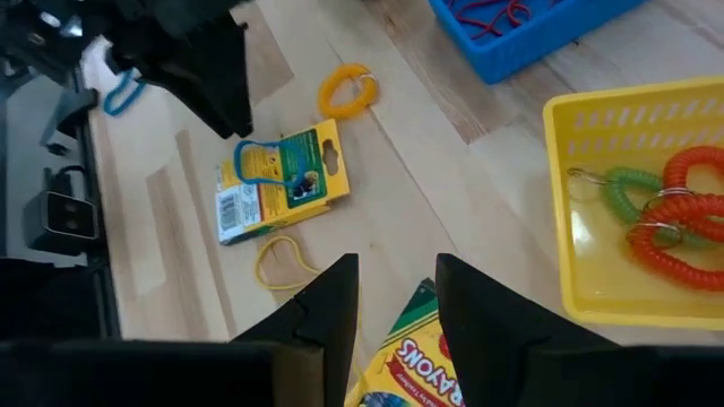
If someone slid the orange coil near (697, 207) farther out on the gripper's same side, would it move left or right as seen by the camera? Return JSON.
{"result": "right"}
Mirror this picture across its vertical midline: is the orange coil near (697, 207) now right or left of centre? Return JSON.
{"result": "left"}
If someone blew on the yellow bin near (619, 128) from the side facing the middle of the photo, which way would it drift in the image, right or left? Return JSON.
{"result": "right"}
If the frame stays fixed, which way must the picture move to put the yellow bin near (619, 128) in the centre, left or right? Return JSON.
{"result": "left"}
